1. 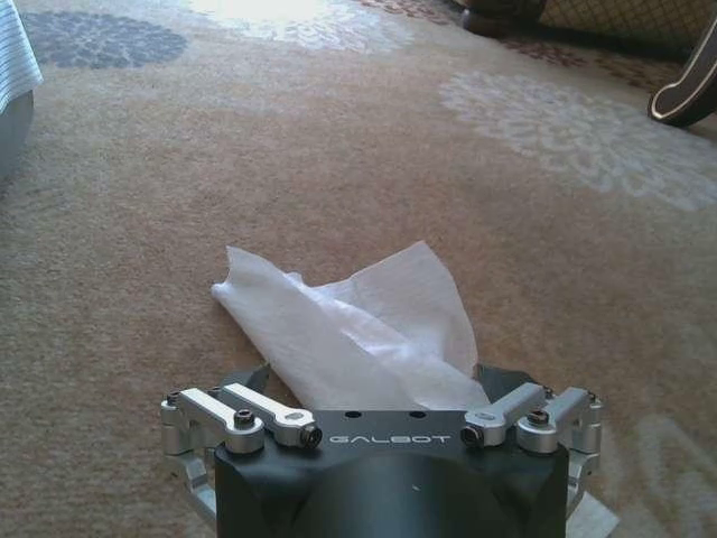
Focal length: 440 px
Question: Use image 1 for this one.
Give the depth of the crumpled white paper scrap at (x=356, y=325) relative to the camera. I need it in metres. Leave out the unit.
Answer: 0.254

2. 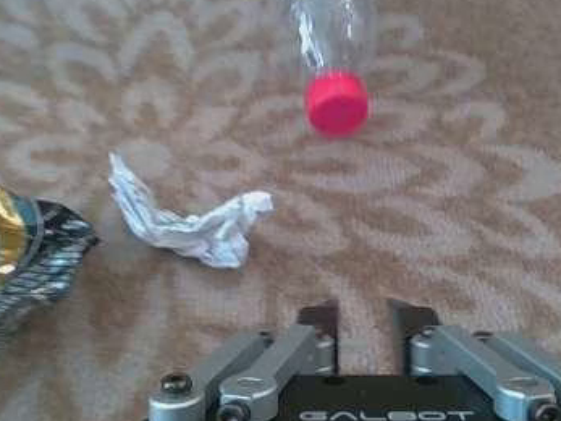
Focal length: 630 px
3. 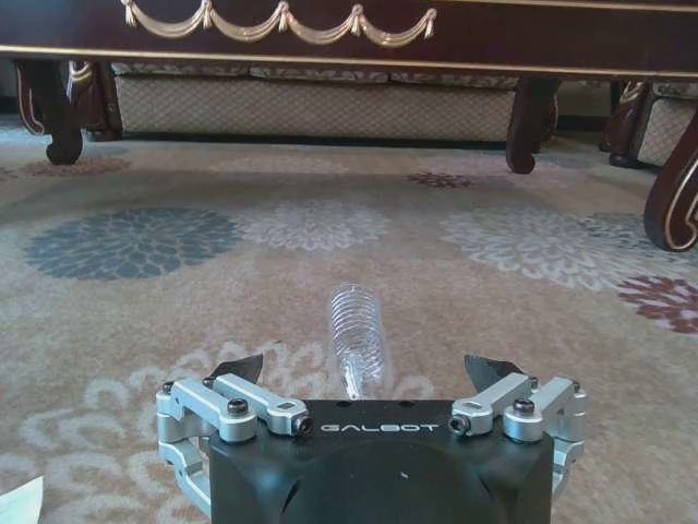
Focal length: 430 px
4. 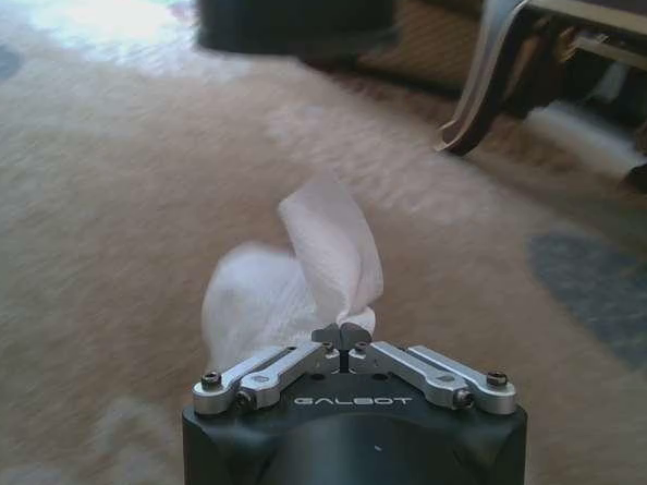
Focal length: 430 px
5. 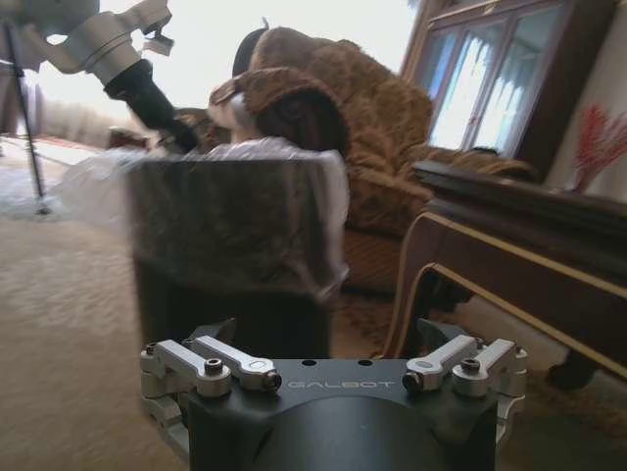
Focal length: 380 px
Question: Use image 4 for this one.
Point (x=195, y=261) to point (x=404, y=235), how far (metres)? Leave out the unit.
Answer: 0.275

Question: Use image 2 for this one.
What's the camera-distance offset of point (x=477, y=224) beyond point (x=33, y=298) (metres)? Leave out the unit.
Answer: 0.079

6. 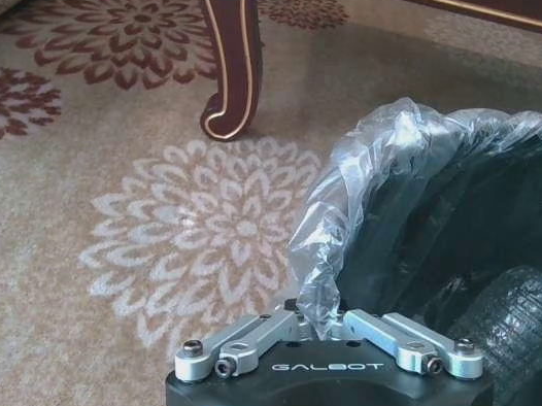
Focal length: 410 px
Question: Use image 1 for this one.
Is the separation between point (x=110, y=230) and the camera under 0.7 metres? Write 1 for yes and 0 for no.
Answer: 1

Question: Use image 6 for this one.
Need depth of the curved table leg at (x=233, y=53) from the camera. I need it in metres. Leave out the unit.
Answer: 0.625

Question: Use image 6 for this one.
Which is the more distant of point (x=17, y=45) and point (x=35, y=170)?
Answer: point (x=17, y=45)

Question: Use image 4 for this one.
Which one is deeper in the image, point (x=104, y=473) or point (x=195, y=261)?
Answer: point (x=195, y=261)

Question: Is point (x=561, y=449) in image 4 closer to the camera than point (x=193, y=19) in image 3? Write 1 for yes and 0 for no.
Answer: 1

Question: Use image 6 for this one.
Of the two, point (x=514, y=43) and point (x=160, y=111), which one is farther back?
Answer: point (x=514, y=43)

